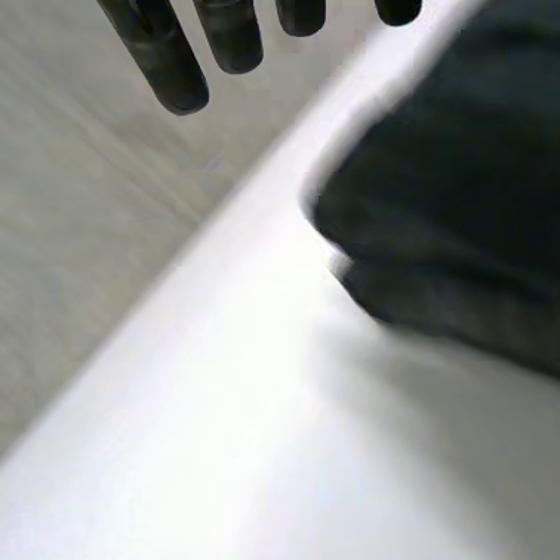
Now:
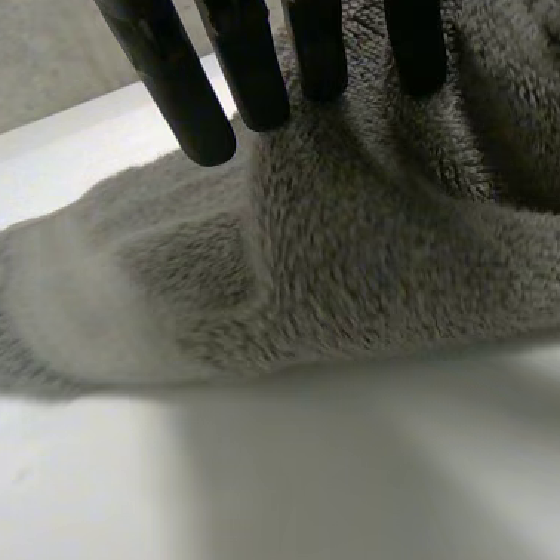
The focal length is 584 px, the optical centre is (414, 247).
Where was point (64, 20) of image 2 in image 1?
[129, 183]
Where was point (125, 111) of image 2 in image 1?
[237, 259]
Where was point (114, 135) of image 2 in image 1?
[250, 301]
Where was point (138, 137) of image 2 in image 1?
[280, 297]
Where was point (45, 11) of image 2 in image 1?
[109, 183]
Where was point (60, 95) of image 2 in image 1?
[157, 258]
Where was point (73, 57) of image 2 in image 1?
[153, 215]
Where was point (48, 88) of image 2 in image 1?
[143, 257]
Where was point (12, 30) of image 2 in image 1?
[89, 218]
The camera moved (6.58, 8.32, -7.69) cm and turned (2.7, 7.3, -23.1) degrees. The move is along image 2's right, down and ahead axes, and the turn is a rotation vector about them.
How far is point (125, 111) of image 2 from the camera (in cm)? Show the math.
Match in image 1: (237, 259)
Lens distortion: small
With the camera's turn undone = (237, 259) rotated by (-2.7, -7.3, 23.1) degrees = (159, 198)
Shift in y = 198 - 111 = 87 px
Pixels from centre = 198 - 247 = -49 px
Depth = (focal length * move down - pixels from centre * move ahead) / shift = (584 * 8.32 - (-49) * (-7.69)) / 87 = (4858.88 - 376.81) / 87 = 4482.07 / 87 = 51.5 cm
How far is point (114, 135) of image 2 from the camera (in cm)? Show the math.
Match in image 1: (250, 301)
Lens distortion: small
With the camera's turn undone = (250, 301) rotated by (-2.7, -7.3, 23.1) degrees = (153, 244)
Shift in y = 244 - 135 = 109 px
Pixels from centre = 244 - 247 = -3 px
Depth = (focal length * move down - pixels from centre * move ahead) / shift = (584 * 8.32 - (-3) * (-7.69)) / 109 = (4858.88 - 23.07) / 109 = 4835.81 / 109 = 44.4 cm
